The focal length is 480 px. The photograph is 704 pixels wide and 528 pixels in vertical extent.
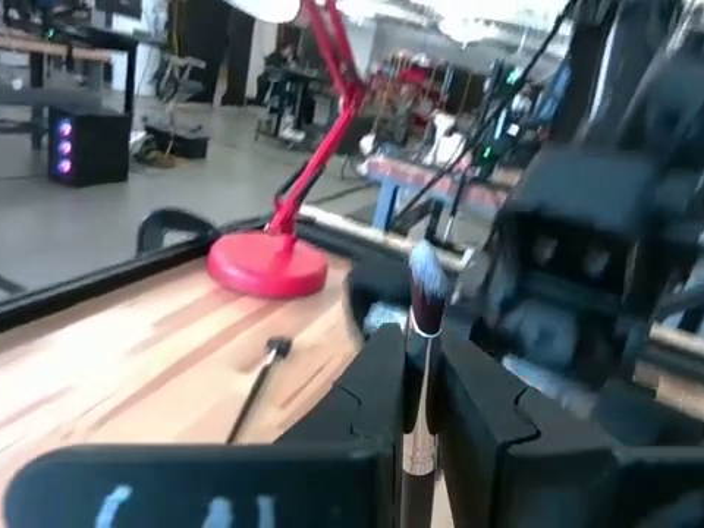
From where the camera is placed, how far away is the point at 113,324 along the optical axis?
441 mm

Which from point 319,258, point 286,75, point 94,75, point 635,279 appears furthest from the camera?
point 286,75

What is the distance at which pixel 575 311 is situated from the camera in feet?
0.596

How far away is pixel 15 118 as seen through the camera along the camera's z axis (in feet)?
10.765

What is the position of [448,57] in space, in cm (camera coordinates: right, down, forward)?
(83.2, -177.9, 406.5)

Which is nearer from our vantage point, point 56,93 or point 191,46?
point 56,93

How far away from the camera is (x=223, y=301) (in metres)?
0.524

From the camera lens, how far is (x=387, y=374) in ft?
0.256

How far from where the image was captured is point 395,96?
428.7cm

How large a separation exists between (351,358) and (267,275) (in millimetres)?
151

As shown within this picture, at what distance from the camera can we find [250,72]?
16.604 feet

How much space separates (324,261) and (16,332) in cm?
33.6

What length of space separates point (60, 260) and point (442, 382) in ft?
8.188

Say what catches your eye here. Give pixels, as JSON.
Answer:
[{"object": "ferrule", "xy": [415, 385]}]

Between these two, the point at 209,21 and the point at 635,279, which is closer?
the point at 635,279

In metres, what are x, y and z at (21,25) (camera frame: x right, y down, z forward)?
(-1.626, -1.174, 2.435)

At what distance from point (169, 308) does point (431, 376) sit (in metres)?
0.445

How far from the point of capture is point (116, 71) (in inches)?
129.11
